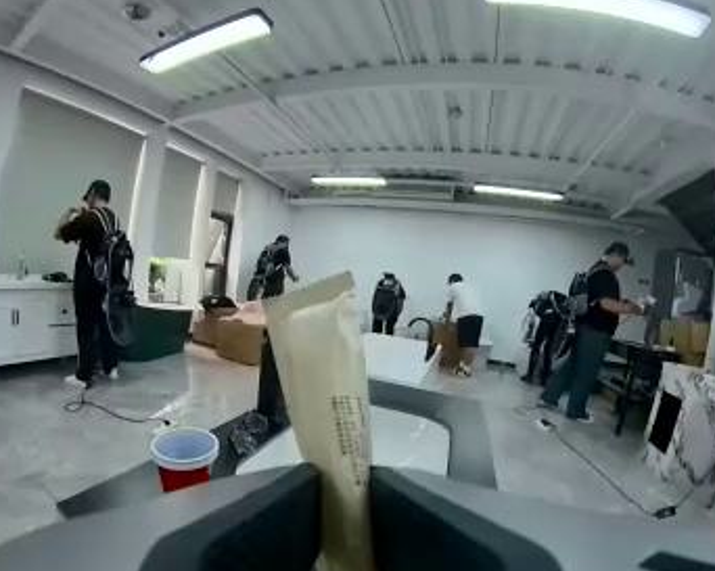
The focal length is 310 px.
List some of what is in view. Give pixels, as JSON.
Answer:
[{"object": "tube", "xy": [339, 440]}]

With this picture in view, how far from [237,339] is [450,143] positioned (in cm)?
344.0

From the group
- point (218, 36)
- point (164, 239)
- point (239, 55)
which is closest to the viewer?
point (218, 36)

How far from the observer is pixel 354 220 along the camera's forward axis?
534.0 centimetres

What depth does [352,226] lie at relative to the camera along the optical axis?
535.0cm

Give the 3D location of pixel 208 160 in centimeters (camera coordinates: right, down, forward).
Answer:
(-207.0, -179.8, 403.8)

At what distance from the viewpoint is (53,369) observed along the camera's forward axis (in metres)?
2.031

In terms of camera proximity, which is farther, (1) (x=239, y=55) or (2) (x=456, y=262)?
(2) (x=456, y=262)

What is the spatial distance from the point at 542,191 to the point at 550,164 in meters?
0.386

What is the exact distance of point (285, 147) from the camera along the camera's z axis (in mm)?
4352

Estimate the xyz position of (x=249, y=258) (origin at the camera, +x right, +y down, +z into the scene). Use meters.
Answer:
(-1.802, -0.476, 5.107)

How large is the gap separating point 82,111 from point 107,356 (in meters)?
2.411

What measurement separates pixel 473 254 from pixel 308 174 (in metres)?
2.956

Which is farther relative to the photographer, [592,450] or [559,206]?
[559,206]

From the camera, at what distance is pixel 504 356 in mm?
4750

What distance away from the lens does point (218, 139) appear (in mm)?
3833

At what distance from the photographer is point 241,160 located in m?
4.321

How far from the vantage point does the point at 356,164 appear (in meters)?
4.319
